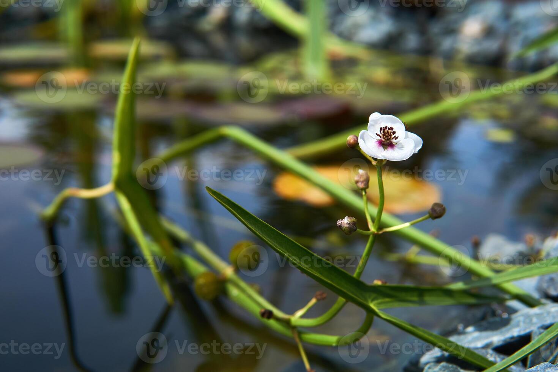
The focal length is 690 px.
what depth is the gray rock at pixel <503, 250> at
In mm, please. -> 399 millimetres
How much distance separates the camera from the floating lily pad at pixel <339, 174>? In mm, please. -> 529 millimetres
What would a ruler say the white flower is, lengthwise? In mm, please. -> 22 millimetres
